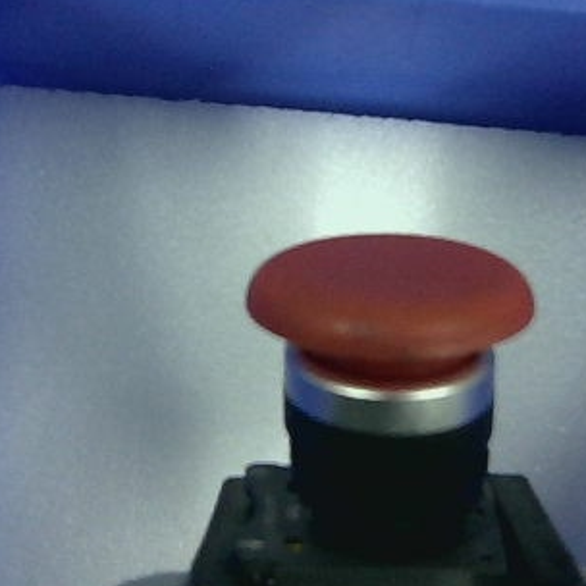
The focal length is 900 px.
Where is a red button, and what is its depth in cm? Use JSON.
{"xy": [390, 309], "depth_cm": 12.6}
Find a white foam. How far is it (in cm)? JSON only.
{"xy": [124, 380], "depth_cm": 19.7}
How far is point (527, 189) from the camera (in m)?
0.194
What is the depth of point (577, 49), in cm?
16.7
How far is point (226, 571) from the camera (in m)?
0.124
